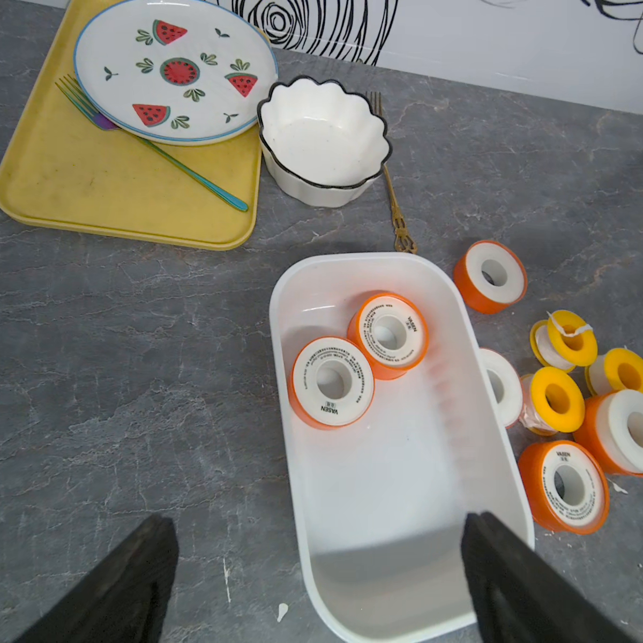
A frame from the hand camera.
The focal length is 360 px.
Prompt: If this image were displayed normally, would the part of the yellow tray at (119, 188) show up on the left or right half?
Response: left

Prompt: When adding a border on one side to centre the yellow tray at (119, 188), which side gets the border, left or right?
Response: left

